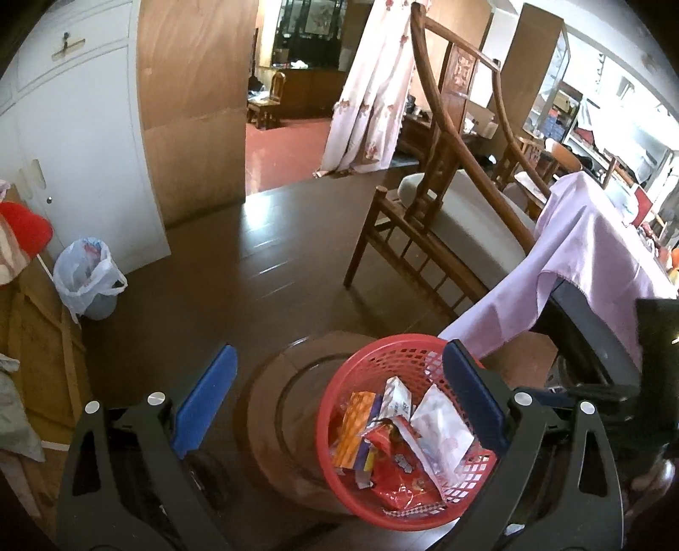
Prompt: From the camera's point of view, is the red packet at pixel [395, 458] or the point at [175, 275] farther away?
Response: point at [175, 275]

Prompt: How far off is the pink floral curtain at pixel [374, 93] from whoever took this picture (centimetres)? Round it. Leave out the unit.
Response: 145

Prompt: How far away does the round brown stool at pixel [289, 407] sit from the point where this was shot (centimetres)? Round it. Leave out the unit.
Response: 35

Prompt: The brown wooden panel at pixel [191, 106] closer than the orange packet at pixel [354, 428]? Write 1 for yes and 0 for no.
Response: 0

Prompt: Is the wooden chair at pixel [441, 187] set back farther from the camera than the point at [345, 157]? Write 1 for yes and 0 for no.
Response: 0

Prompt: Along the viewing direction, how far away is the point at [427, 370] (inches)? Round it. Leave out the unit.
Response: 12

